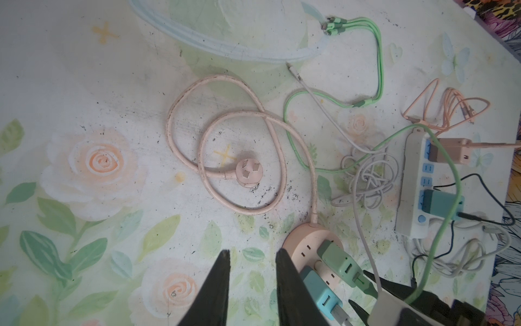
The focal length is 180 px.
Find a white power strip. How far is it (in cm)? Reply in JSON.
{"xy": [418, 168], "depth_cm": 34.0}
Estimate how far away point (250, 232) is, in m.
0.267
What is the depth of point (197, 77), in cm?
23.7
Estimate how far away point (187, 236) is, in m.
0.239
